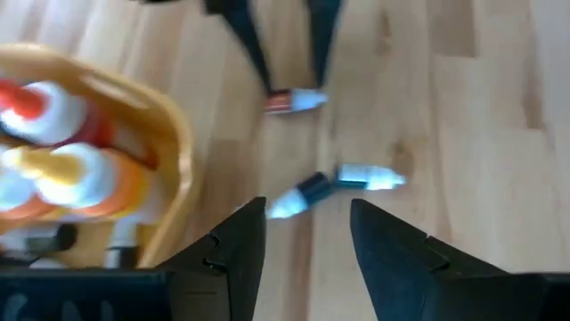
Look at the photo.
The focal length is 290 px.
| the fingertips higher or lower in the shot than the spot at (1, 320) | higher |
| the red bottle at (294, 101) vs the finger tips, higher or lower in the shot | higher |
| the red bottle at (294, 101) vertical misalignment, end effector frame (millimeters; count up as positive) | 24 |
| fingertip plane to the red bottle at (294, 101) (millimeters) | 126 |
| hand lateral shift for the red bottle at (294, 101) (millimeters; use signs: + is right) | -5 |
